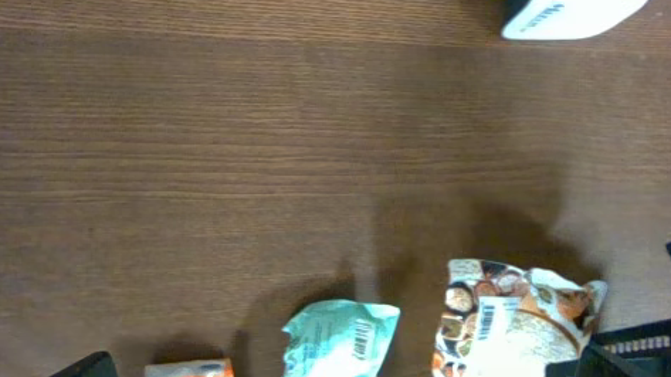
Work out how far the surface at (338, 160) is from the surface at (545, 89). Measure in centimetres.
around 17.3 centimetres
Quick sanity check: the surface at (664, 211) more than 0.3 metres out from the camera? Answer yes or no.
yes
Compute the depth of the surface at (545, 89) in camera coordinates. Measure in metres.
around 0.352 metres
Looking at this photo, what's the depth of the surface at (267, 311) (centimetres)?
around 30.8 centimetres
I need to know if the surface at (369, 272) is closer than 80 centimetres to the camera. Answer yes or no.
yes
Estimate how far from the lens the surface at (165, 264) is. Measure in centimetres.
around 29.4 centimetres
